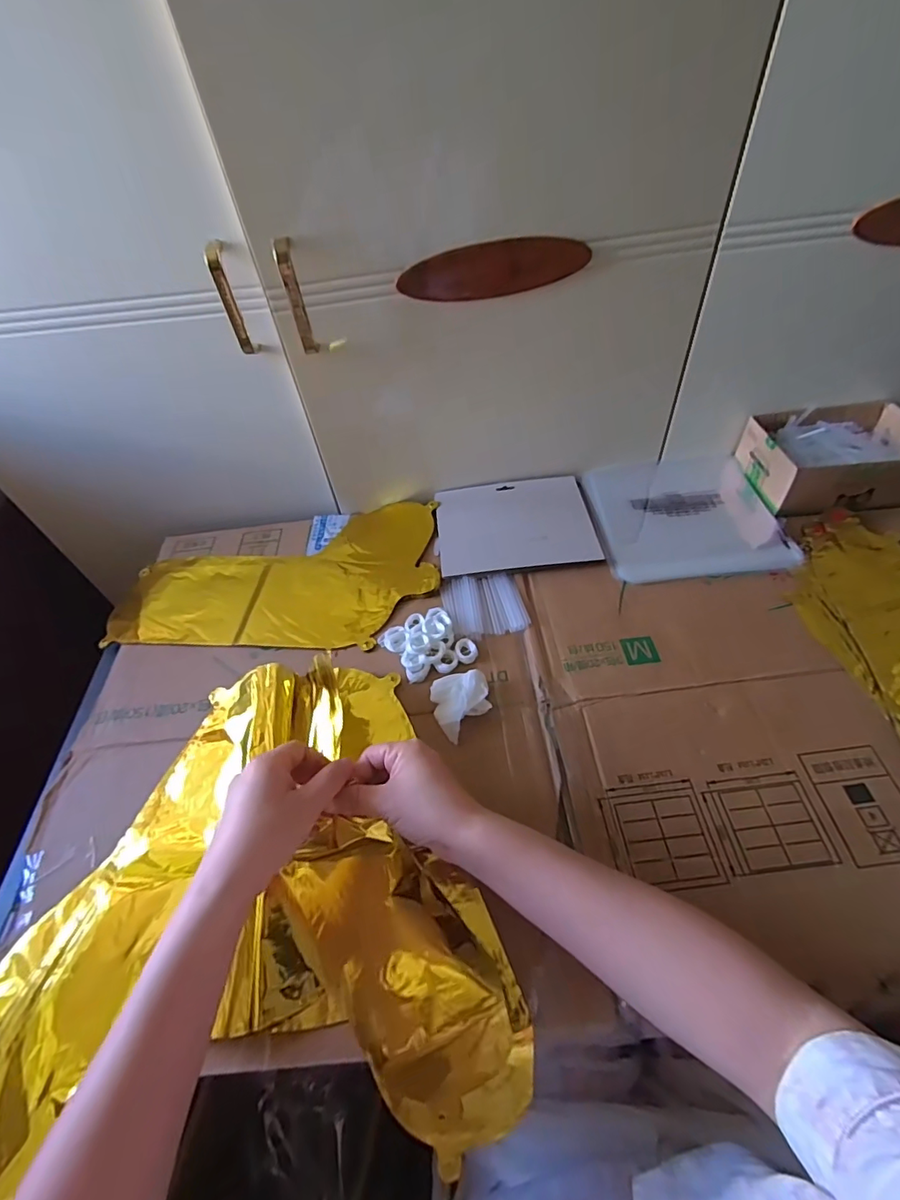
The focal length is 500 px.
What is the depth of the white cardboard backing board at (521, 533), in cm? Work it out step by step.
Edges: (437, 543), (594, 526)
Real size ≈ 20.4 cm
Apparent size = √((594 − 437)² + (543 − 526)²) = 158 px
Depth = focal length × real size / apparent size = 500 × 20.4 / 158 = 64.6 cm
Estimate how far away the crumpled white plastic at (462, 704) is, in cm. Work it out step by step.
Edges: (440, 678), (456, 744)
Real size ≈ 6.6 cm
Apparent size = √((456 − 440)² + (744 − 678)²) = 68 px
Depth = focal length × real size / apparent size = 500 × 6.6 / 68 = 48.5 cm
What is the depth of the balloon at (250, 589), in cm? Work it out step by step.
Edges: (102, 644), (429, 563)
Real size ≈ 42.3 cm
Apparent size = √((429 − 102)² + (644 − 563)²) = 337 px
Depth = focal length × real size / apparent size = 500 × 42.3 / 337 = 62.8 cm
